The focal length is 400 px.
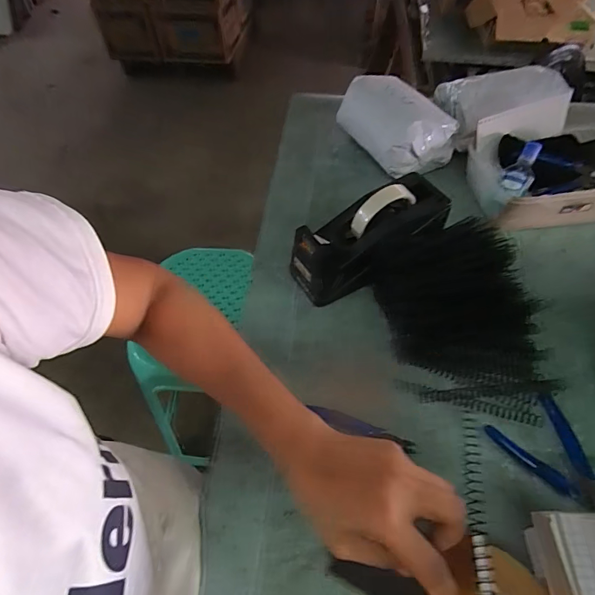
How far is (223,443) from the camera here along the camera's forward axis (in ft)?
1.419

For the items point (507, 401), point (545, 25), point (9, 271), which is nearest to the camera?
point (9, 271)

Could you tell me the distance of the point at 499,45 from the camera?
122.8cm

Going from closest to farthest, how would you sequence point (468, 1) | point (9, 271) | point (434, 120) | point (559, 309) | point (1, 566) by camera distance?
point (1, 566)
point (9, 271)
point (559, 309)
point (434, 120)
point (468, 1)

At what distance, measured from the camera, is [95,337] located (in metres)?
0.290

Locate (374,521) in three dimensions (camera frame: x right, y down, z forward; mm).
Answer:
(46, 134, 240)

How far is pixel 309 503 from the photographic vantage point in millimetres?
260

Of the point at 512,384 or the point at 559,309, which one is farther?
the point at 559,309

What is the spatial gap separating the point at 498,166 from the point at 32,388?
65.8cm

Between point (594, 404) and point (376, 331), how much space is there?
0.247m

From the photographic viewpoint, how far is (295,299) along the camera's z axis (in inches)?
21.07

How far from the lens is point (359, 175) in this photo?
0.692 m

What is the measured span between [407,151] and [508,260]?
228 millimetres

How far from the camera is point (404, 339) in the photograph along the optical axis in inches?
19.10

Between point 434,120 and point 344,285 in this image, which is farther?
point 434,120

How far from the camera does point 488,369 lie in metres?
0.464

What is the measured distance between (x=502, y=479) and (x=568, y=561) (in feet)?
0.421

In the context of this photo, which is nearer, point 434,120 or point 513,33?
point 434,120

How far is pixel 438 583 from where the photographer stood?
0.229 m

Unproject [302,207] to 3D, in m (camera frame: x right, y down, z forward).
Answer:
(0.007, -0.147, 0.655)

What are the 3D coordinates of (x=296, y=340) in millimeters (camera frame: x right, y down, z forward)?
(-1, 54, 501)

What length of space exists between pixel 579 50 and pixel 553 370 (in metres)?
1.240

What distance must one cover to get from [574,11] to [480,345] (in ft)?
4.130
